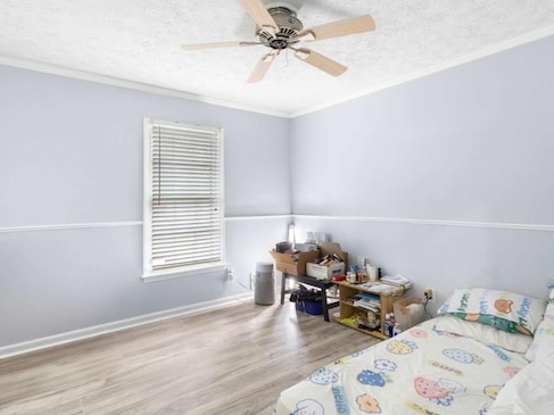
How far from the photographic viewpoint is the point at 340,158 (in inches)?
153

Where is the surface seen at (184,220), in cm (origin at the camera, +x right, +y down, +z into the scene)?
(-111, 15, 365)

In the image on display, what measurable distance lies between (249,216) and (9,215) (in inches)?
97.1

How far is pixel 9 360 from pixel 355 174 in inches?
151

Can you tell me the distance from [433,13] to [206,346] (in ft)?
10.6

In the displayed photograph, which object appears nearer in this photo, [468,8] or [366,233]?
[468,8]

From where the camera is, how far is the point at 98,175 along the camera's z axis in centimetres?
310

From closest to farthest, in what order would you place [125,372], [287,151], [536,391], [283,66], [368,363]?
[536,391] < [368,363] < [125,372] < [283,66] < [287,151]

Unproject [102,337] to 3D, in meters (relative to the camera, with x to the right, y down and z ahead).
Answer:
(-1.74, 1.29, 3.04)

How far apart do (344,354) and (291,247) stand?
1.80m

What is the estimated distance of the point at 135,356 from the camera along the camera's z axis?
8.76ft

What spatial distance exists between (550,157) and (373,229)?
1656 millimetres

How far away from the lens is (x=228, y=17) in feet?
7.09

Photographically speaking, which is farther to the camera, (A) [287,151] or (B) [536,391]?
(A) [287,151]

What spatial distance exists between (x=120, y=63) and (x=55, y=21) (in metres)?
0.65

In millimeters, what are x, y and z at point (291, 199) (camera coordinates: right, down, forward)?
(227, -122, 4615)

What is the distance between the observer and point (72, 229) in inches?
117

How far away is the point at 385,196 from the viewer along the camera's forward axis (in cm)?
340

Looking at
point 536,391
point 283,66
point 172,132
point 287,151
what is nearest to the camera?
point 536,391

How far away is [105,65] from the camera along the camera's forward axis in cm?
288

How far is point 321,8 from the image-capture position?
6.77ft

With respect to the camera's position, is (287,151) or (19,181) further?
(287,151)

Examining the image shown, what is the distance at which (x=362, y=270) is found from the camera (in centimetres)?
346
